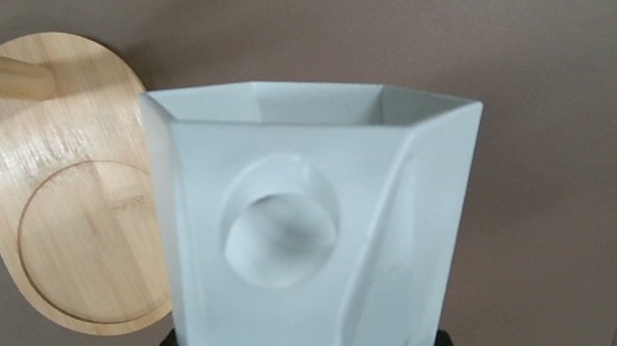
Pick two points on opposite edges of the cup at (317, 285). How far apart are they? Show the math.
Physical size ≈ 6.4 cm
Endpoints: (171, 285), (445, 285)
Size in the image = 445 - 171 = 274 px
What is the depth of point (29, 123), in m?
0.35
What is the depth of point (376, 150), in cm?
9.4
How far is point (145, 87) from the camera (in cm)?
36.6
